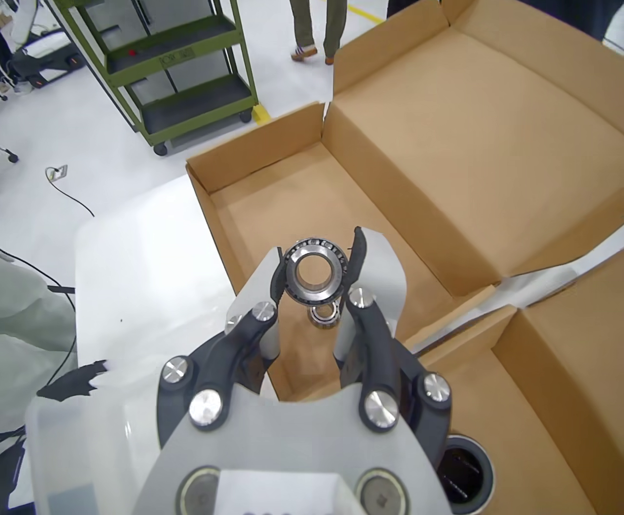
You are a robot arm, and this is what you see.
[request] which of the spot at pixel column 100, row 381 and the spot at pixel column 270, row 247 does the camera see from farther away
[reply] Farther: the spot at pixel column 270, row 247
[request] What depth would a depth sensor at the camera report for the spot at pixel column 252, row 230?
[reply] Depth: 12.4 inches.
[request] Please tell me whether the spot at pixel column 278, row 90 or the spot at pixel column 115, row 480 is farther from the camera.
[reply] The spot at pixel column 278, row 90 is further.
